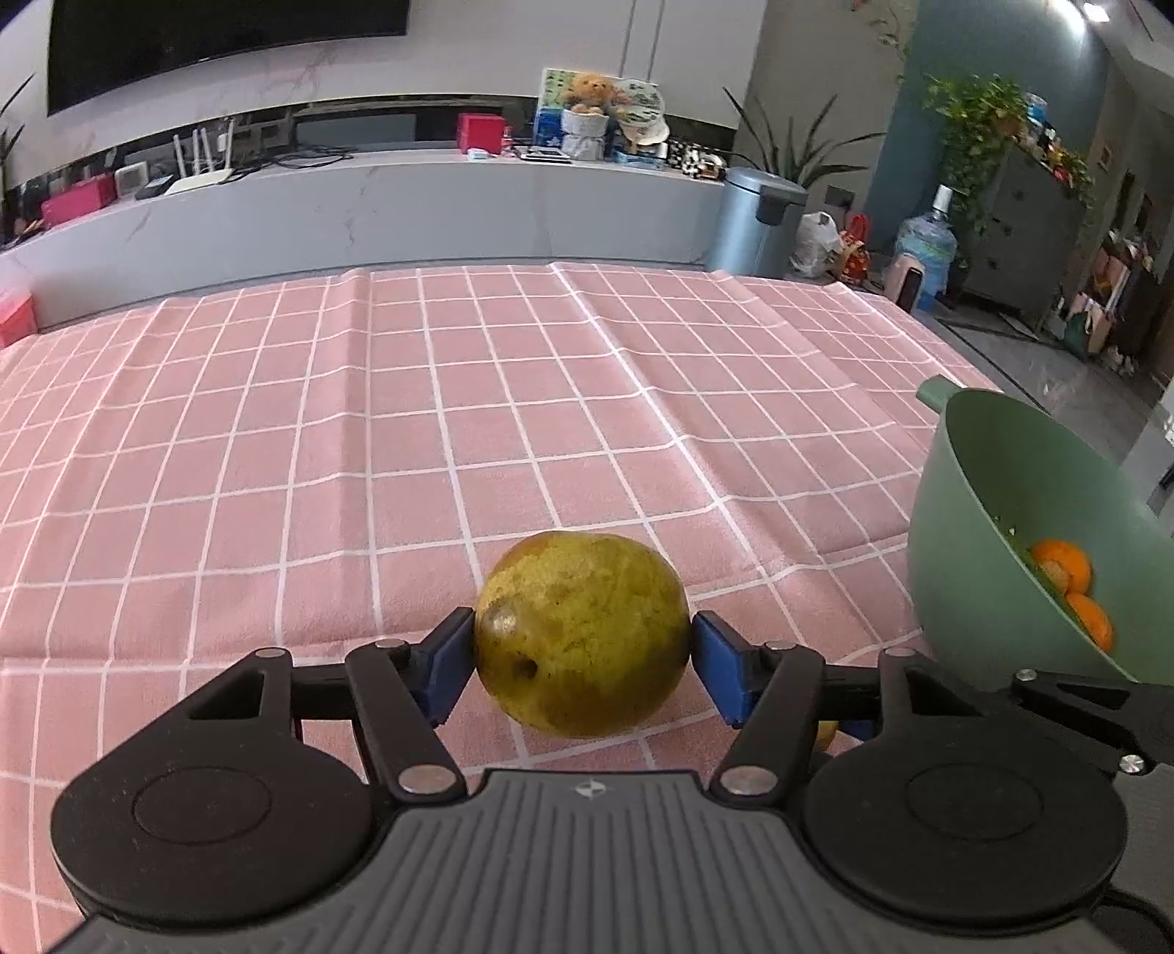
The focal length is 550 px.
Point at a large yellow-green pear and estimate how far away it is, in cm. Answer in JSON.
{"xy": [580, 632], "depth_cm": 12.5}
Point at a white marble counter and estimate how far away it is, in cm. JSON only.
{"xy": [412, 205], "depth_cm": 131.7}
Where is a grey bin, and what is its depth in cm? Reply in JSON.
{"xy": [756, 219], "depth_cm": 131.9}
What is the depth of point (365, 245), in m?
1.348
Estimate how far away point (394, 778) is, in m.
0.060
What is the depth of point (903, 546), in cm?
25.3
